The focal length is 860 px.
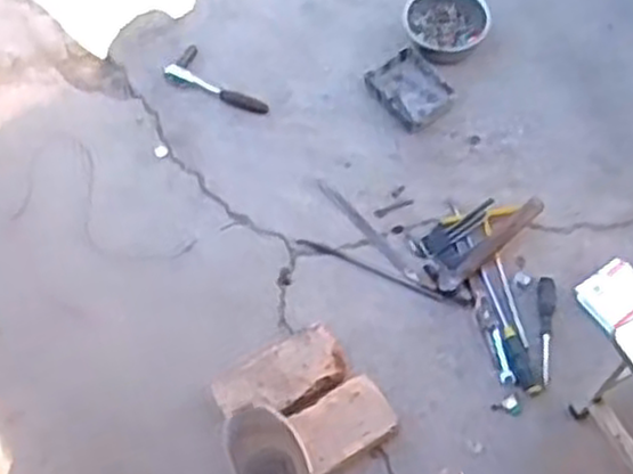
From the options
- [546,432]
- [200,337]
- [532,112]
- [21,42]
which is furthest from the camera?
[21,42]

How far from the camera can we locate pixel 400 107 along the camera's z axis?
1710 millimetres

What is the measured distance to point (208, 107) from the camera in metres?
1.756

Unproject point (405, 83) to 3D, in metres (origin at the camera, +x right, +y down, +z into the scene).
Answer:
(0.181, -0.309, 1.736)

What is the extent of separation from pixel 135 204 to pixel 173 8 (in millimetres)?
496

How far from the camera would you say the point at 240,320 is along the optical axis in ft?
5.087

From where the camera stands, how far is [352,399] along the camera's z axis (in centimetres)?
140.1

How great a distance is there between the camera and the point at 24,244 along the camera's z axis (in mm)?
1655

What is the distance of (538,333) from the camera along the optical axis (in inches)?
58.12

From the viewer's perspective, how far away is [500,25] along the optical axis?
179.3cm

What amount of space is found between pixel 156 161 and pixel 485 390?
2.550ft

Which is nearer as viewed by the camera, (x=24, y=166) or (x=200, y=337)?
(x=200, y=337)

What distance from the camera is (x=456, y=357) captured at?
1.448 m

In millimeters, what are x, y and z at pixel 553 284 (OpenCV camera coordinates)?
(424, 85, 1511)

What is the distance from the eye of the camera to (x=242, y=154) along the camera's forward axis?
1703 mm

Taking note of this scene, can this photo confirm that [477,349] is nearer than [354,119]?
Yes

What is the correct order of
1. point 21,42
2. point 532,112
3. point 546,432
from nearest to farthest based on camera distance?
point 546,432 → point 532,112 → point 21,42

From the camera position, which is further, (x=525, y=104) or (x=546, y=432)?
(x=525, y=104)

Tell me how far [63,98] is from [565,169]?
103.3 cm

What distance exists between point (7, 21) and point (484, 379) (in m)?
1.279

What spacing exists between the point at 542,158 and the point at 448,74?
260 mm

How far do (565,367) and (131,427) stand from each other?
0.761 metres

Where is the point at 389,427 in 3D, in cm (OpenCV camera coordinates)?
(12.1, 31.5, 140.0)
